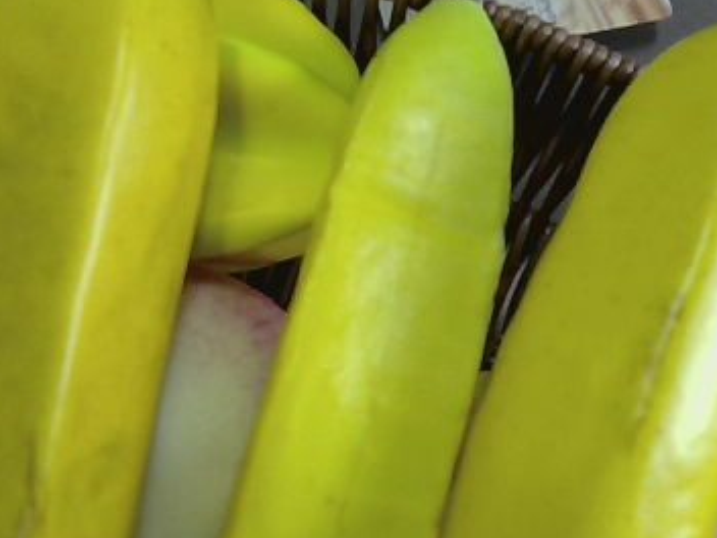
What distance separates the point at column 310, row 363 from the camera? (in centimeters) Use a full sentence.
The camera is separated from the point at column 310, row 363 by 14.7 cm.

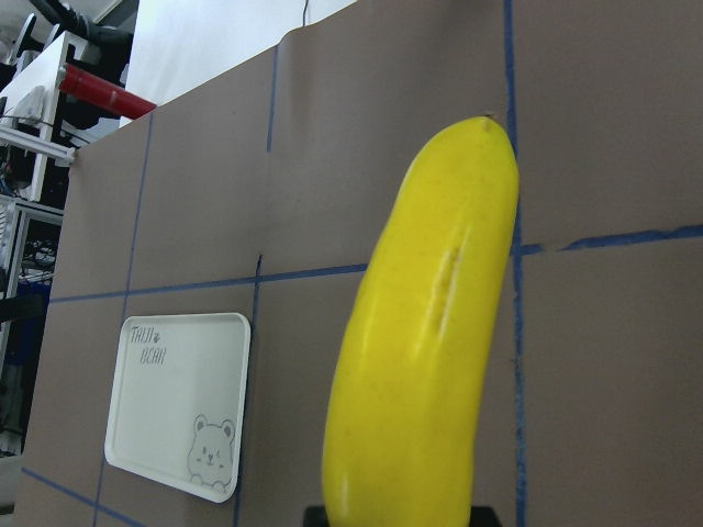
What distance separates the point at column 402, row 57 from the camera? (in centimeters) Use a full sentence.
The camera is separated from the point at column 402, row 57 by 66.0 cm.

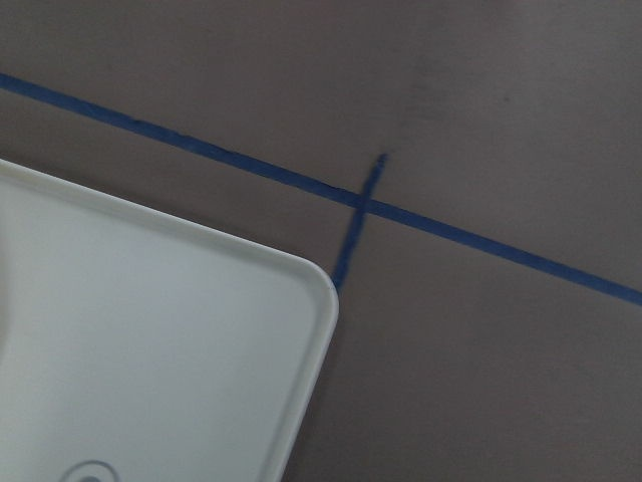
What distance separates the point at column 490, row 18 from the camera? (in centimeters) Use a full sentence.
The camera is separated from the point at column 490, row 18 by 35.7 cm.

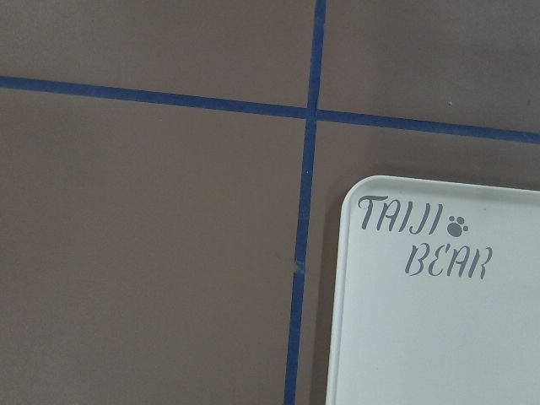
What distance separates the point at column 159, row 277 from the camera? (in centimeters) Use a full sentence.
The camera is separated from the point at column 159, row 277 by 33.6 cm.

